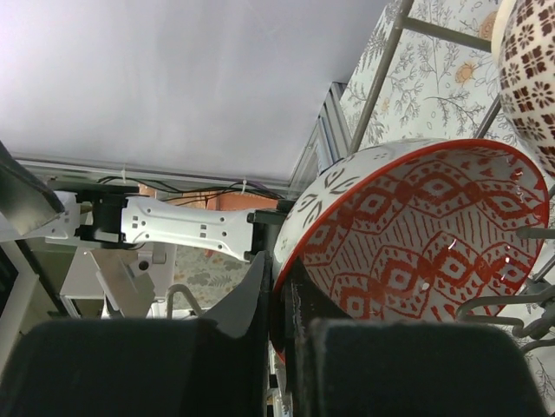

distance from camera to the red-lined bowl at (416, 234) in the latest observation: 17.6 cm
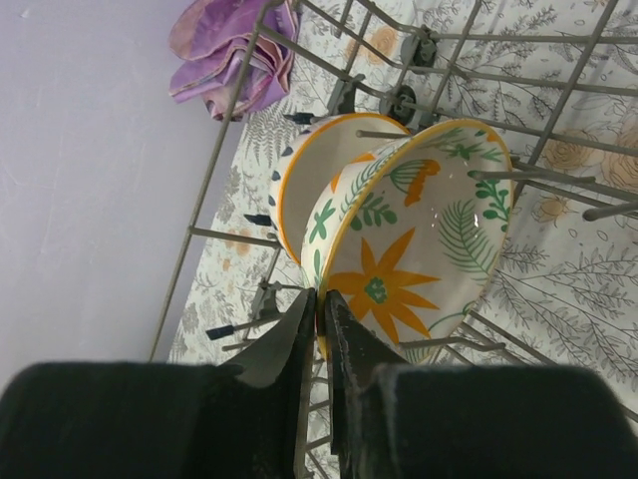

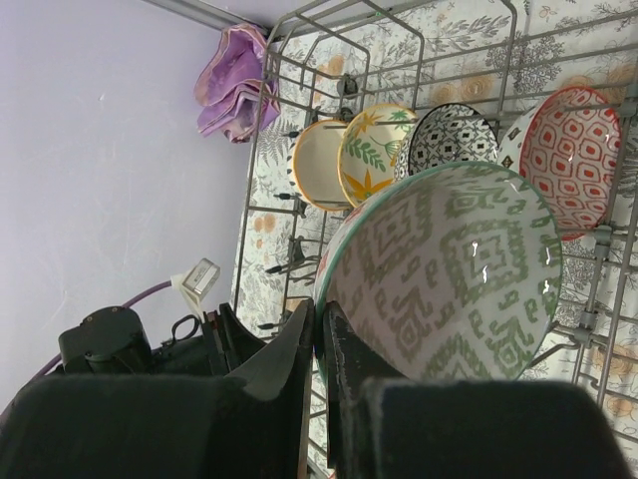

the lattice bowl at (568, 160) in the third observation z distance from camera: 33.1 cm
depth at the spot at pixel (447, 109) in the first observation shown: 33.2 cm
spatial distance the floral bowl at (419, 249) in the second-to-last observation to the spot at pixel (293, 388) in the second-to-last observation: 14.6 cm
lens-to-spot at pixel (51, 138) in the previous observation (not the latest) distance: 51.3 cm
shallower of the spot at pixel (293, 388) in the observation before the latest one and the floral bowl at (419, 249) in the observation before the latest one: The spot at pixel (293, 388) in the observation before the latest one
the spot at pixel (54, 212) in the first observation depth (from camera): 16.9 cm
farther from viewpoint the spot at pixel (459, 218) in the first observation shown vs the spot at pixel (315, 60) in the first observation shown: The spot at pixel (315, 60) in the first observation shown
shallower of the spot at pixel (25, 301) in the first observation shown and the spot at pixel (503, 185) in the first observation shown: The spot at pixel (503, 185) in the first observation shown
